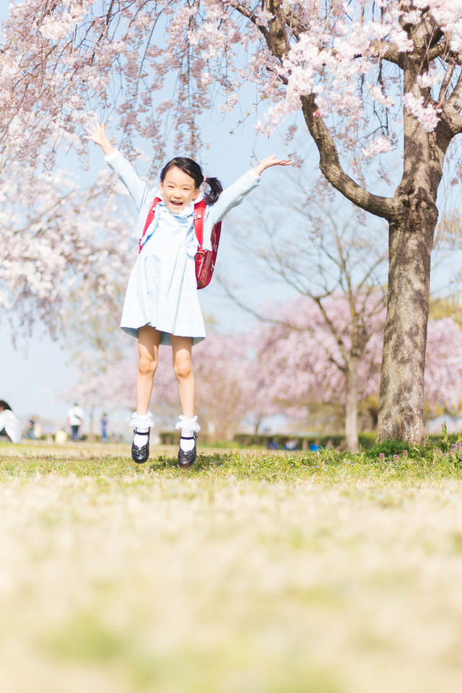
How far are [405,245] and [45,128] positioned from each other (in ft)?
16.6

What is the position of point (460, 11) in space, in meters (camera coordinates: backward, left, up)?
(-7.40, -2.54, 3.71)

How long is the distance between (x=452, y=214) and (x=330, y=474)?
1394 centimetres

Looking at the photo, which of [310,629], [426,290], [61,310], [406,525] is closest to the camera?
[310,629]

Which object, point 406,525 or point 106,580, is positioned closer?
point 106,580

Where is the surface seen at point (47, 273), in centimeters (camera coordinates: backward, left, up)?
(-1942, 533, 212)

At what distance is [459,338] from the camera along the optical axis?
26672 mm

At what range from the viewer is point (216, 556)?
2195 mm

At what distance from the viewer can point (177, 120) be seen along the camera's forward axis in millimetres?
10094

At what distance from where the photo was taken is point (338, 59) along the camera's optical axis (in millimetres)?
7121

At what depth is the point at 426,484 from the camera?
550cm

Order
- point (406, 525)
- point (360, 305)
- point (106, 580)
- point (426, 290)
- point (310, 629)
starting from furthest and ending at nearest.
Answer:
1. point (360, 305)
2. point (426, 290)
3. point (406, 525)
4. point (106, 580)
5. point (310, 629)

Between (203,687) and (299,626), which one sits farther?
(299,626)

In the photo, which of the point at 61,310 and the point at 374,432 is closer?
the point at 61,310

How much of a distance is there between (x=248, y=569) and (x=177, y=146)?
9.16 metres

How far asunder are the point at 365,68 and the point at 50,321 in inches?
611

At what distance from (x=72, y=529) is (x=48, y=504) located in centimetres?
76

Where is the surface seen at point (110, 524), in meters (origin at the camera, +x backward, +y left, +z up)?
(-2.79, 0.50, -0.74)

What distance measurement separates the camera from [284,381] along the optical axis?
1096 inches

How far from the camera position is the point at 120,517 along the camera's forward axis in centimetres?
295

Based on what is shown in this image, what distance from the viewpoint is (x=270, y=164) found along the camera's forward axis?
5.79m

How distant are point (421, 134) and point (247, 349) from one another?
25.6 metres

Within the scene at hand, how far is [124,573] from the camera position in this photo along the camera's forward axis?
2.00 meters
